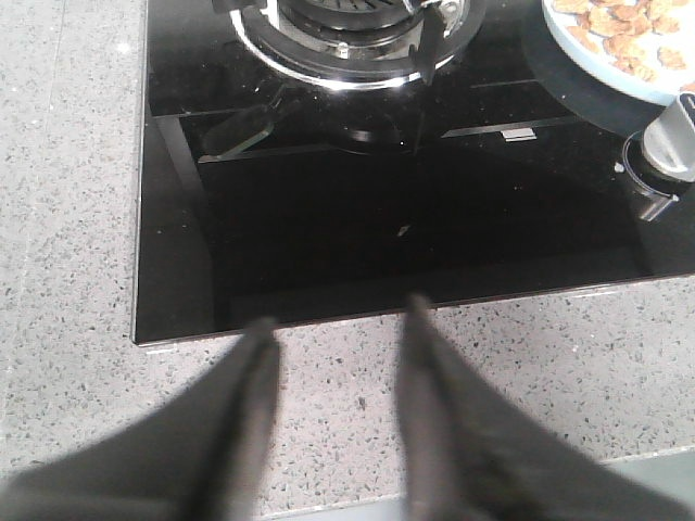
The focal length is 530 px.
Depth to pixel column 78, row 35, please.
1. 59.1 centimetres
2. 24.3 centimetres
3. 37.9 centimetres
3.
Quick sanity check: pixel column 232, row 372 more than 4.1 centimetres out from the camera?
1. Yes
2. No
1.
In three-dimensional space, how far apart are pixel column 594, row 66 and pixel column 232, row 372?
1. 33.6 centimetres
2. 21.6 centimetres
1.
hey which is further back, pixel column 255, row 261 or pixel column 594, row 66
1. pixel column 594, row 66
2. pixel column 255, row 261
1.
